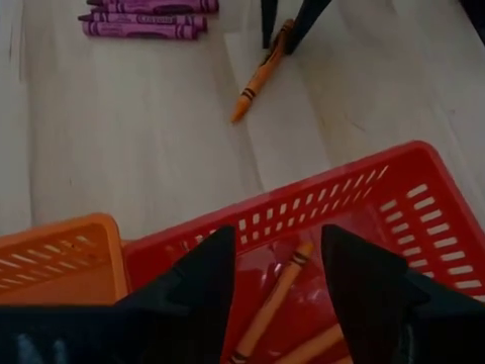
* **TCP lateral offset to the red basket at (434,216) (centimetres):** right 8
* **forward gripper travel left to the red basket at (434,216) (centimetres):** 5
